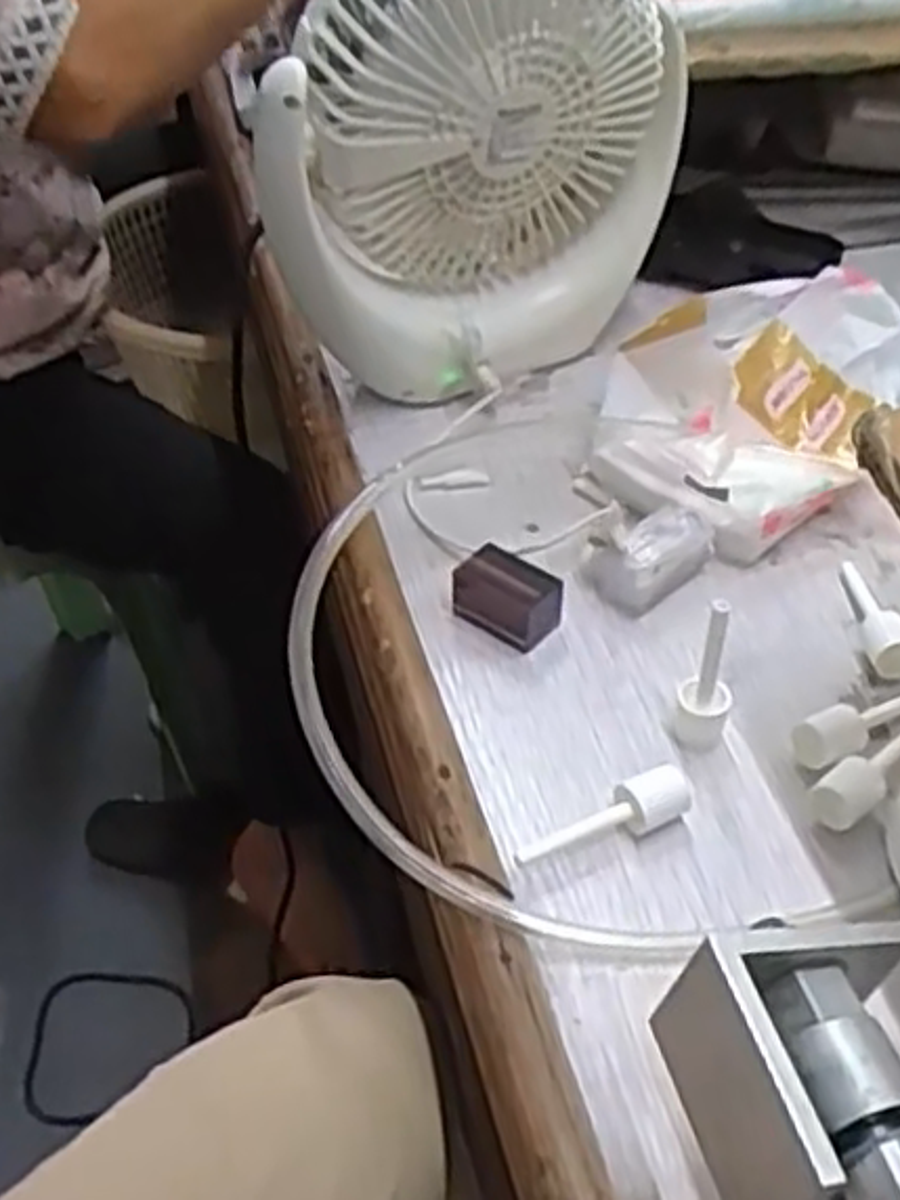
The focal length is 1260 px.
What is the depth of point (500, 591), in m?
0.50
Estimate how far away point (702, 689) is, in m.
0.44
